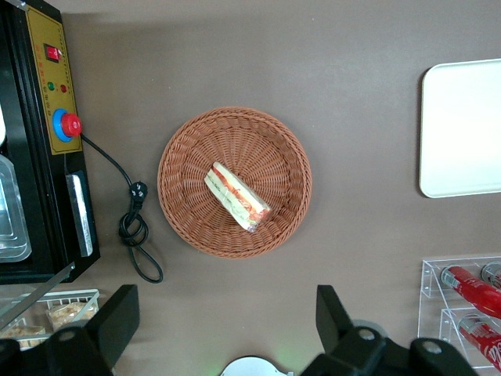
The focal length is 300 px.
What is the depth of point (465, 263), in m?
0.675
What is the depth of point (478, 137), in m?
0.614
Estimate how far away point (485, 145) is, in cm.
61.7
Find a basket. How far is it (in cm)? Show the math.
Position in the image: (184, 157)
Endpoints: (157, 182), (311, 182)
Apparent size = 311 - 157 = 154 px
Real size ≈ 29.2 cm
Distance from the camera = focal length × real size / apparent size = 300 × 29.2 / 154 = 56.9 cm
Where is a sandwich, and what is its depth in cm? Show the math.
Position in the image: (237, 197)
Endpoints: (224, 207), (245, 184)
Apparent size = √((245 - 224)² + (207 - 184)²) = 31 px
Real size ≈ 5.5 cm
Distance from the camera = focal length × real size / apparent size = 300 × 5.5 / 31 = 53.2 cm
